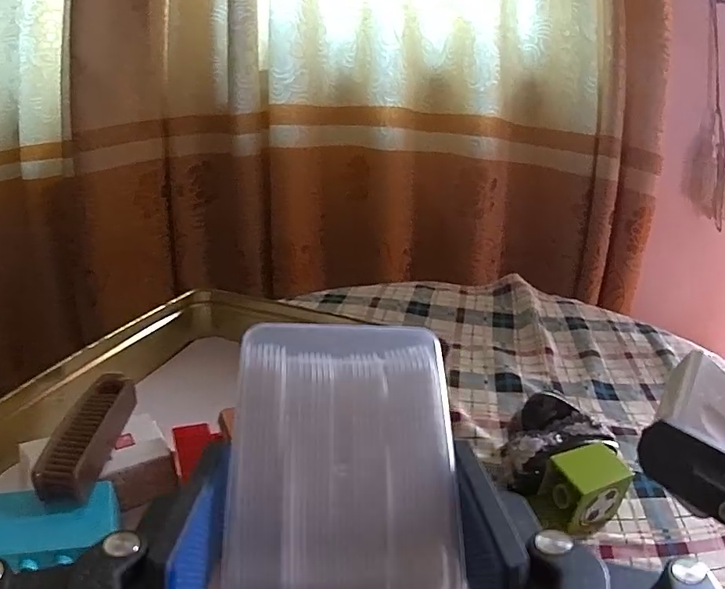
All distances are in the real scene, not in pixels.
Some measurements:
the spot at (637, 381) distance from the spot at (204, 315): 34.8 cm
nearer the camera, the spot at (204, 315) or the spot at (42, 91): the spot at (204, 315)
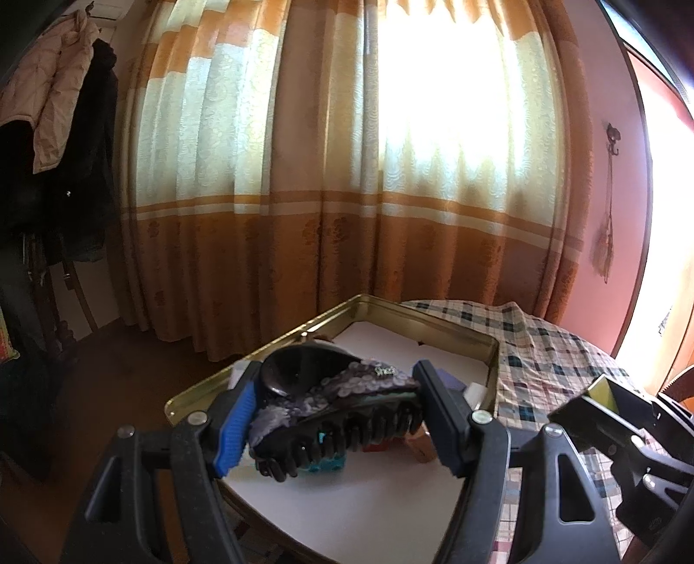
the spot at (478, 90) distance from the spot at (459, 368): 73.7 cm
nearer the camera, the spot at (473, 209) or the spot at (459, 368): the spot at (459, 368)
